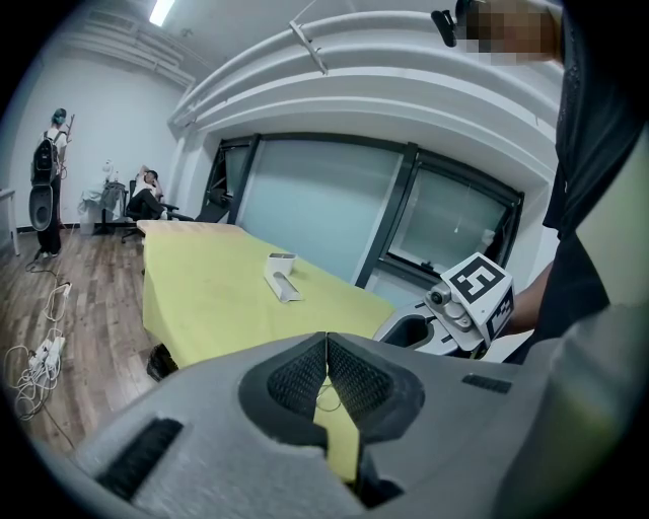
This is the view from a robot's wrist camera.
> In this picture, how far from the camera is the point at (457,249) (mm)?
995 millimeters.
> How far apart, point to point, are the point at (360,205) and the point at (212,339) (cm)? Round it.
119 centimeters.
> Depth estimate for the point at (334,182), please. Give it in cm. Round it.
123 centimeters.
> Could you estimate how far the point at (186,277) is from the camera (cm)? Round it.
38 centimeters.
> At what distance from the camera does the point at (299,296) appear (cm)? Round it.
54 centimeters.
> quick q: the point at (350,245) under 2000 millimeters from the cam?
Yes.
